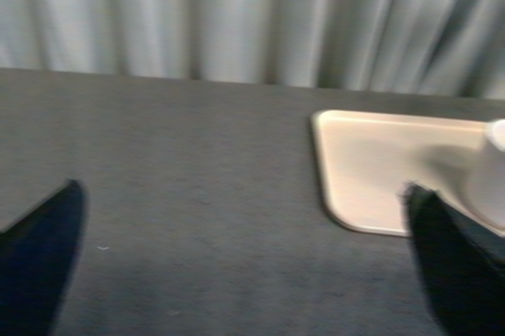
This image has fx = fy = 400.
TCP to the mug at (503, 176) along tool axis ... 21.3 centimeters
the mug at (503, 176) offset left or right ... Right by 27.4 centimeters
